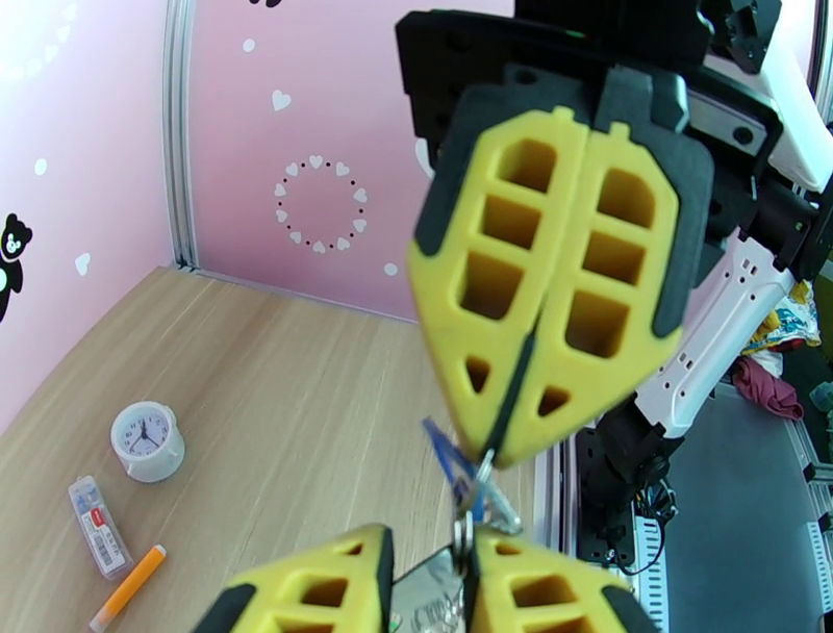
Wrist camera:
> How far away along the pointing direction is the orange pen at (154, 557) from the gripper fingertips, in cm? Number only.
11.3
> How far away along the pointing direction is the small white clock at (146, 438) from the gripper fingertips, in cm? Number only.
23.5
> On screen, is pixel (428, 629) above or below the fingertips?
below
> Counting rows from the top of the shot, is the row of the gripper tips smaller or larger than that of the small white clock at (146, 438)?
larger
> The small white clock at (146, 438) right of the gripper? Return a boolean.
false
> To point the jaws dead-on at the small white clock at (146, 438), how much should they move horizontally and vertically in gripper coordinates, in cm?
left 31.2 and down 20.7
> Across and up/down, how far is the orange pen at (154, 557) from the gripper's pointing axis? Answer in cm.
left 26.5 and down 25.4
